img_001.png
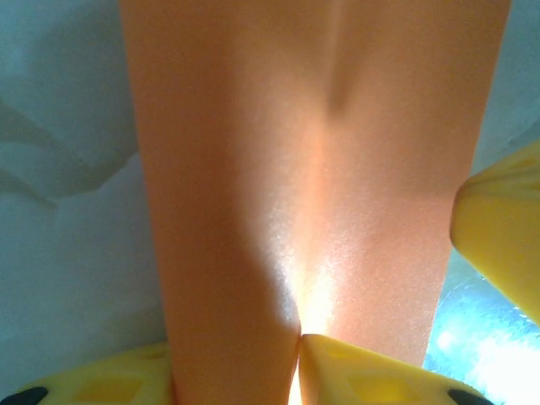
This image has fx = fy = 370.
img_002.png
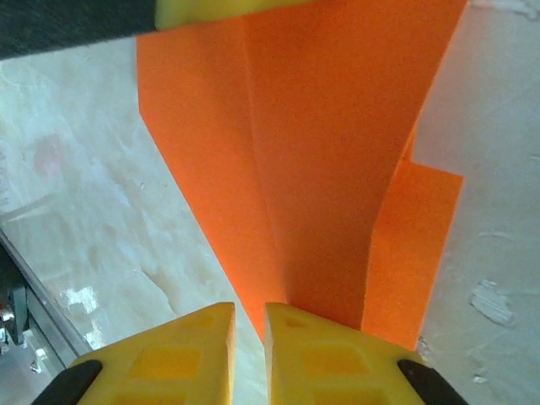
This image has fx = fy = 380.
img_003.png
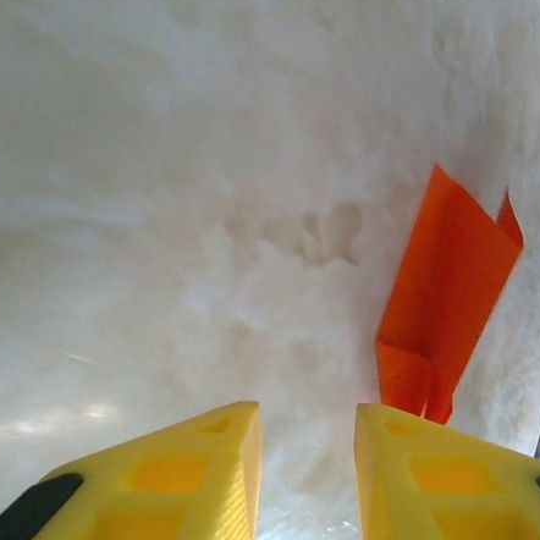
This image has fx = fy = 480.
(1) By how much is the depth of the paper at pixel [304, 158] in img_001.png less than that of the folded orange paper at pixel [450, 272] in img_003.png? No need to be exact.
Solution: 0.19 meters
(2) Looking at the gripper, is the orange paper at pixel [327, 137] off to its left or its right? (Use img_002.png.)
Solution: right
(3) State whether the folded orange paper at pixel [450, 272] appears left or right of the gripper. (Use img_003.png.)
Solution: right
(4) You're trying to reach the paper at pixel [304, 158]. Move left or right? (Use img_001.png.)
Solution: right
